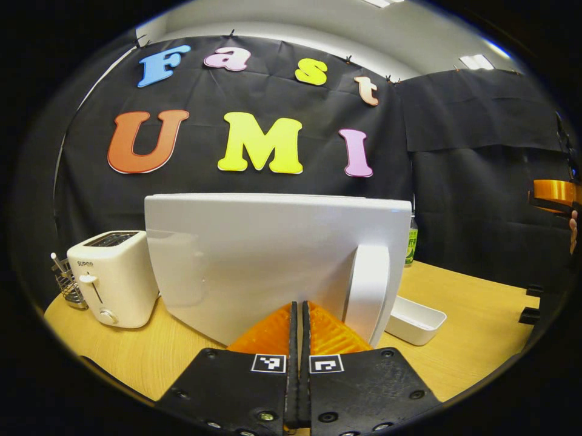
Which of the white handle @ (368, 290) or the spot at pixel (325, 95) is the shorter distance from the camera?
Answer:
The white handle @ (368, 290).
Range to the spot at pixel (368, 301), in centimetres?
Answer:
10.5 cm.
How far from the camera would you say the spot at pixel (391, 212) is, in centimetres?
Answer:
12.3 cm.
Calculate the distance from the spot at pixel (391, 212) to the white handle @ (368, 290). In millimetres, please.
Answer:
63 mm.
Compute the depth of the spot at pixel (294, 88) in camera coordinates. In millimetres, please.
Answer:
709 mm.
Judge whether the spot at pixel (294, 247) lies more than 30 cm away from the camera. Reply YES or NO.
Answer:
NO.
